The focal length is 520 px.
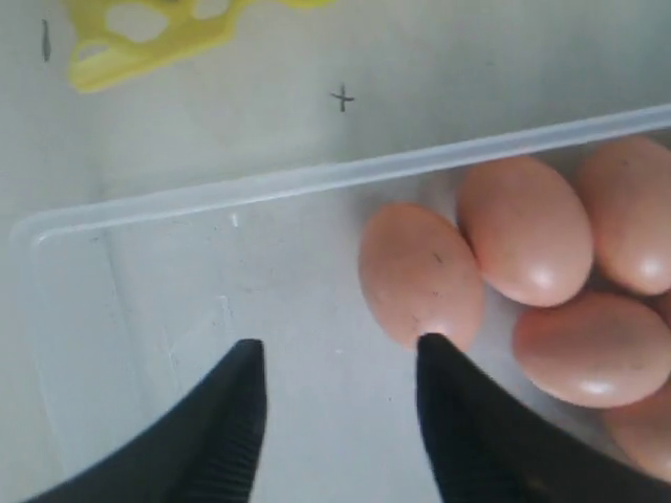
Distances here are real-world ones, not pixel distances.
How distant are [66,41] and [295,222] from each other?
0.10m

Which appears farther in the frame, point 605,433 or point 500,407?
point 605,433

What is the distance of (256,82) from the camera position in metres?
0.19

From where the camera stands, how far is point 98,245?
194 mm

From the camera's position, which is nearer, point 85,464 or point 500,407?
point 500,407

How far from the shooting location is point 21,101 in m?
0.18

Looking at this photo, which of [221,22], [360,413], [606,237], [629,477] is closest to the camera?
[629,477]

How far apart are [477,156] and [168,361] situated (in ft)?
0.49

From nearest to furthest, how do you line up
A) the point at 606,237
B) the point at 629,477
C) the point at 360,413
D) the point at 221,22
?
the point at 629,477 < the point at 221,22 < the point at 606,237 < the point at 360,413

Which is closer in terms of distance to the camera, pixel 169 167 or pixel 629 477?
pixel 629 477

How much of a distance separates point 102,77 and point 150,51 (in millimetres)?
16

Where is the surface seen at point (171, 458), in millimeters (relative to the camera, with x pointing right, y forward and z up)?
(-22, 72, -31)

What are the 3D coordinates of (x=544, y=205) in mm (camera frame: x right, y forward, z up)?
(70, 172, 8)

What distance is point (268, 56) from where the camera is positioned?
19.4 centimetres

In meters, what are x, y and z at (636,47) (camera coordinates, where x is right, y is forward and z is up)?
(0.127, 0.219, 0.077)

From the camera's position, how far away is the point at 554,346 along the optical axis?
185 millimetres

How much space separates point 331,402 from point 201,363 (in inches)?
2.22

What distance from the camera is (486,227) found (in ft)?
0.57

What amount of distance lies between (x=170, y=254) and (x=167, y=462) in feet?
0.45

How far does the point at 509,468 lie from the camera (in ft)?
0.22

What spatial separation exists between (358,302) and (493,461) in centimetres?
14.3

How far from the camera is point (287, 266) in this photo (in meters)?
0.21

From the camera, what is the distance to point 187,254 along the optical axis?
0.654 ft
